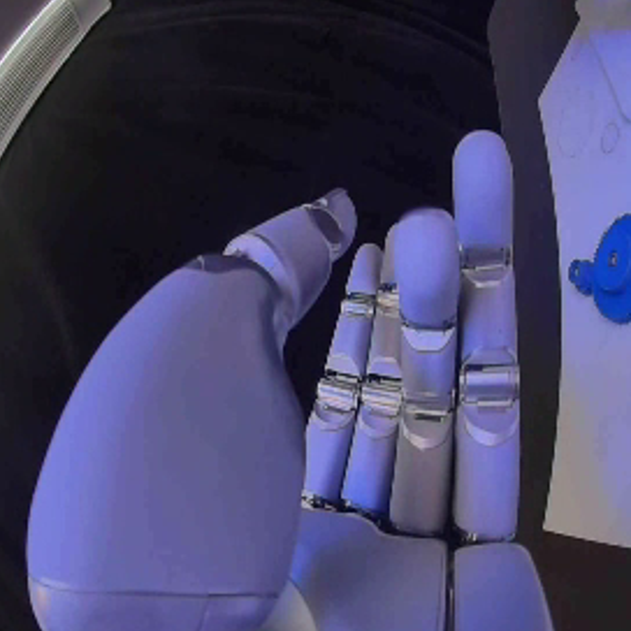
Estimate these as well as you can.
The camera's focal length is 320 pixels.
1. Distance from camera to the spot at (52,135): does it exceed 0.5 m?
yep
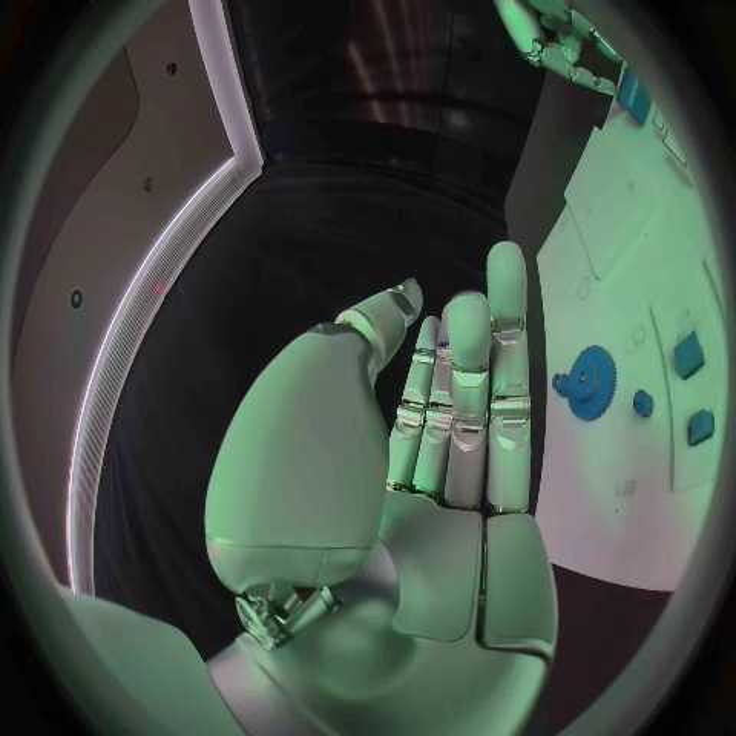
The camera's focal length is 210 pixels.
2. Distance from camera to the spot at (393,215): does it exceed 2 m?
nope
